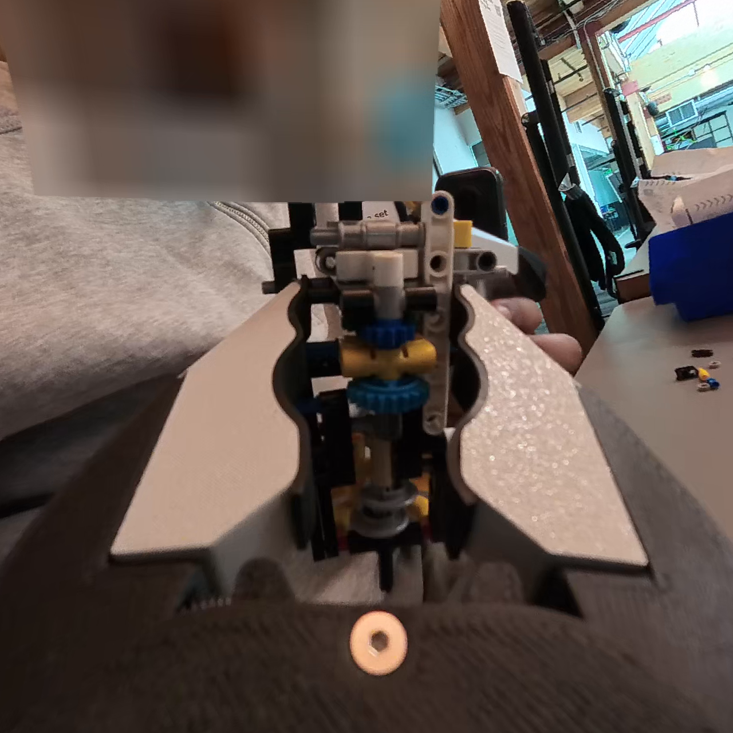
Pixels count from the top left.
Question: Quick one: depth of the spot at pixel (187, 409)? Tell me briefly.
Answer: From where the picture was taken, the spot at pixel (187, 409) is about 8.7 cm away.

Question: Quick one: depth of the spot at pixel (283, 515)? Tell me briefly.
Answer: From where the picture was taken, the spot at pixel (283, 515) is about 7.3 cm away.

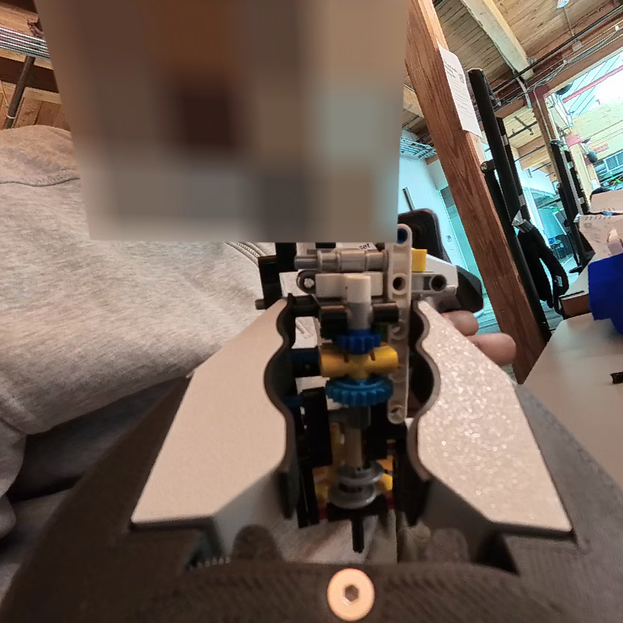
Question: Quick one: depth of the spot at pixel (63, 410)? Tell me briefly.
Answer: From where the picture was taken, the spot at pixel (63, 410) is about 20.0 cm away.

Question: Quick one: depth of the spot at pixel (507, 167)? Tell me briefly.
Answer: From where the picture was taken, the spot at pixel (507, 167) is about 72.9 cm away.

